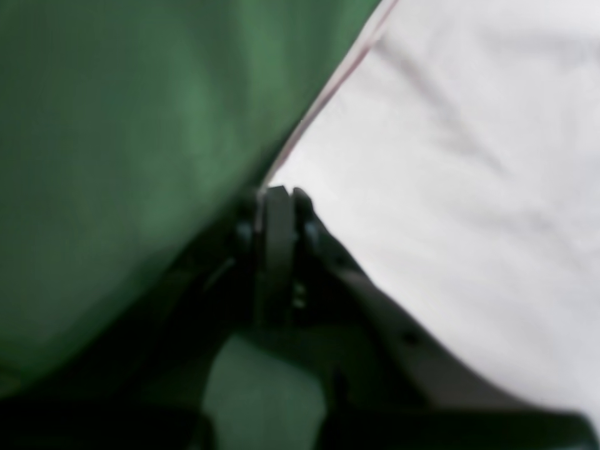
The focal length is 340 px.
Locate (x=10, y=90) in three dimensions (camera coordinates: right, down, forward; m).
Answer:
(-0.131, -0.061, 0.140)

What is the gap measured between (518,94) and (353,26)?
0.115 meters

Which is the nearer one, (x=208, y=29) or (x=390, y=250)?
(x=208, y=29)

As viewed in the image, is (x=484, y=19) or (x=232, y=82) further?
(x=484, y=19)

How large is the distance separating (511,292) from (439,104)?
132 mm

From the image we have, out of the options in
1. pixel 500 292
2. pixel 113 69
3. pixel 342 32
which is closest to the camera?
pixel 113 69

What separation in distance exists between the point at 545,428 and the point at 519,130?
228mm

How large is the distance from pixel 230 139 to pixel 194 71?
0.037 metres

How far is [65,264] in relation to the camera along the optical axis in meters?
0.156

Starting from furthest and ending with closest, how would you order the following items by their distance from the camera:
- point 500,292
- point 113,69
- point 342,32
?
1. point 500,292
2. point 342,32
3. point 113,69

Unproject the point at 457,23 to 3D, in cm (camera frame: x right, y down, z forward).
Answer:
(9.0, -11.7, 20.6)

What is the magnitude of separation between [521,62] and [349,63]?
4.50 inches

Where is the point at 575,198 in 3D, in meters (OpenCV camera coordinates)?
(0.186, -0.018, 0.247)

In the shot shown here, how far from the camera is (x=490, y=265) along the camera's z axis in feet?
0.752

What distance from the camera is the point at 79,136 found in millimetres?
153

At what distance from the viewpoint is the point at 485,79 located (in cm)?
21.6

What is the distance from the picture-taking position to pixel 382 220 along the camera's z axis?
203 millimetres

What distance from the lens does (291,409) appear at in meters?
0.199

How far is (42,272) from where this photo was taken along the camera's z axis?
0.153 meters

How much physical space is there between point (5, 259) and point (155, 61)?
0.391 ft

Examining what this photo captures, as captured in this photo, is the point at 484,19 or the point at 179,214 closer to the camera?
the point at 179,214

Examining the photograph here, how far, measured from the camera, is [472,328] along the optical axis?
0.747 feet

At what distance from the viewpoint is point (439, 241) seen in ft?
0.708
